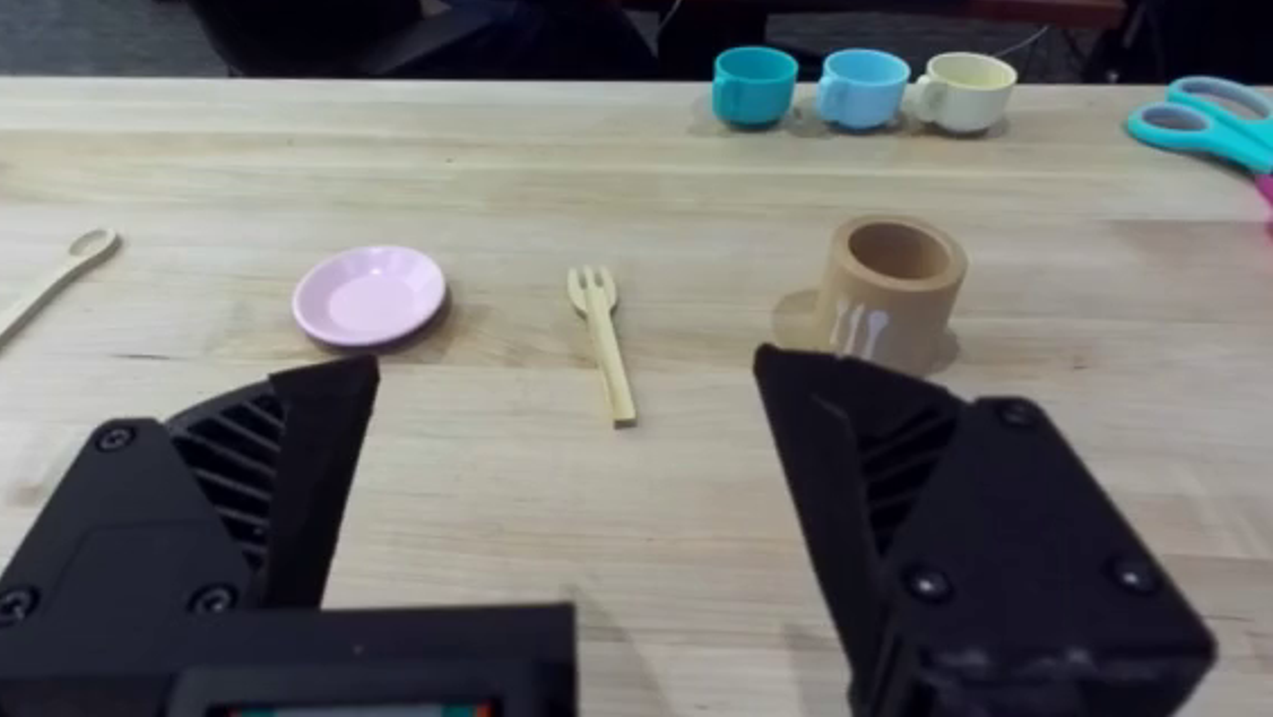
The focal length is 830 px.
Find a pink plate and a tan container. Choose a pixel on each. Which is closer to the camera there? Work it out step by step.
Pink plate: at (369, 297), depth ≈ 44.0 cm
Tan container: at (892, 290), depth ≈ 35.6 cm
Compare the depths: 35.6 < 44.0
Closer: tan container
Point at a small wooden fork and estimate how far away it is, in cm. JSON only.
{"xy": [607, 340], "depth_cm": 41.0}
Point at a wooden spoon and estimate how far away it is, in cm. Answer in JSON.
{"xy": [37, 290], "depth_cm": 45.0}
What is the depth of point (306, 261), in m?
0.474
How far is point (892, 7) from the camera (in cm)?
106.9
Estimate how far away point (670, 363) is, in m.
0.404
